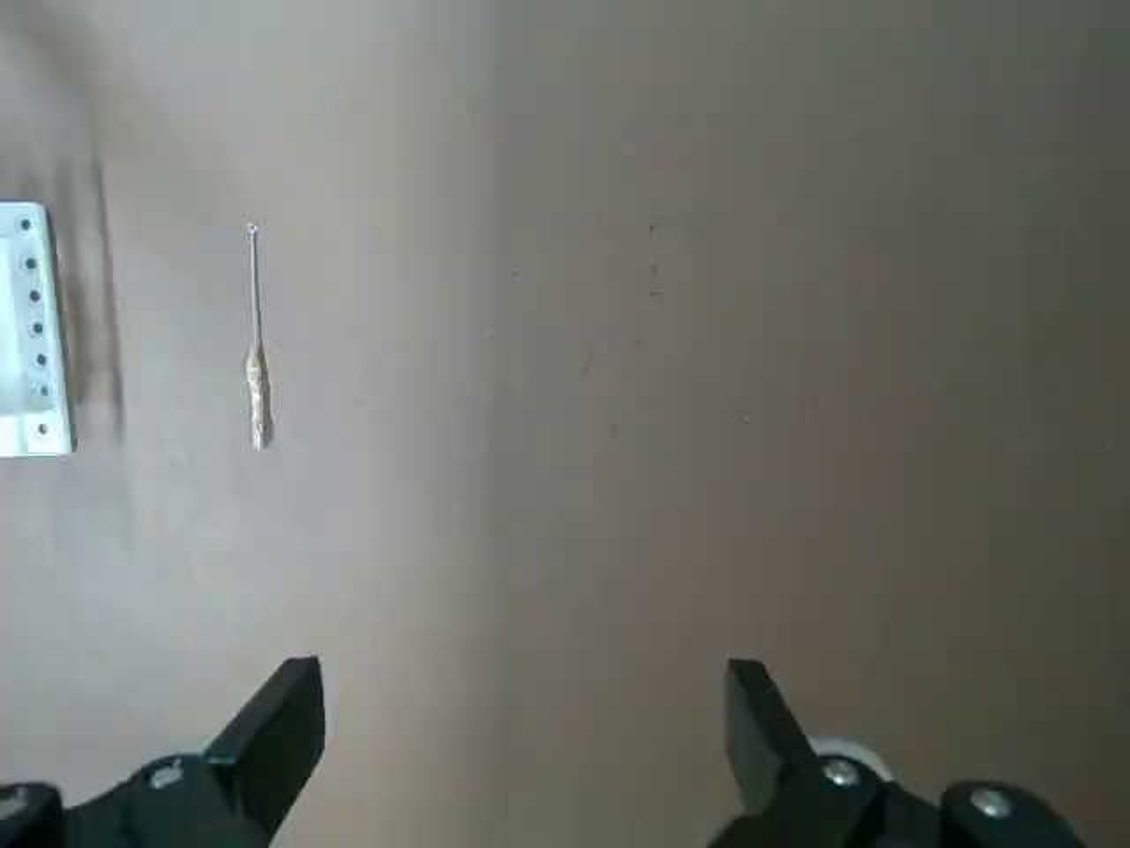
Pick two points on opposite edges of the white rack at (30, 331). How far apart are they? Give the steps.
Actual size ≈ 21.4 cm
Opposite edges: (37, 204), (37, 454)
Apparent size = 454 − 204 = 250 px
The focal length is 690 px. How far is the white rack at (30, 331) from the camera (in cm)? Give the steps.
Distance from the camera = focal length × actual size ÷ apparent size = 690 × 21.4 ÷ 250 = 59.1 cm
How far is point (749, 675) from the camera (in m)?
0.131
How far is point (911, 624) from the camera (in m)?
0.613
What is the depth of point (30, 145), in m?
0.583
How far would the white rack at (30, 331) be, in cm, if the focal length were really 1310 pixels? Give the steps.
Distance from the camera = focal length × actual size ÷ apparent size = 1310 × 21.4 ÷ 250 = 112.1 cm
